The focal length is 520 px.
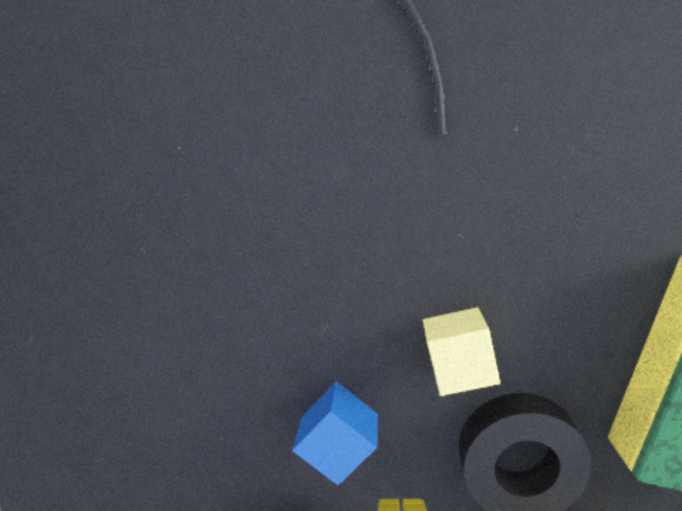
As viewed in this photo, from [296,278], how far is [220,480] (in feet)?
0.41

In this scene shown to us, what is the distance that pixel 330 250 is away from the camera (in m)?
0.25

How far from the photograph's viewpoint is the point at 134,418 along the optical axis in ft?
0.92

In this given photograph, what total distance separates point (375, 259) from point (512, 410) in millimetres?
98

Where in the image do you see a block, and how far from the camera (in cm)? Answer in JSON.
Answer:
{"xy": [461, 351], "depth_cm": 22.7}

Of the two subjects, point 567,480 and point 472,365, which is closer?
point 472,365

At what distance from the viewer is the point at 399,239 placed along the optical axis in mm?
245

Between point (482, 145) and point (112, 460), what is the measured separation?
255 millimetres

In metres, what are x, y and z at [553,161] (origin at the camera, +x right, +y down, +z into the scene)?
(0.096, -0.043, 0.230)

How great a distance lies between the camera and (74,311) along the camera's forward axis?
26.8 cm

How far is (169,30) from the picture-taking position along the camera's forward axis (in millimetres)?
229

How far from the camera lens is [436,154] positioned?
0.23m

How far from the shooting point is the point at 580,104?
0.730ft

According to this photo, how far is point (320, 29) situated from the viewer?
224 mm

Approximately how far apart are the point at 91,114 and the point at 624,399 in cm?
29.0

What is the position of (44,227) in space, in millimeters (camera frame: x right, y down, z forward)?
(-143, -13, 257)

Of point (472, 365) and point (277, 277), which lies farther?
point (277, 277)
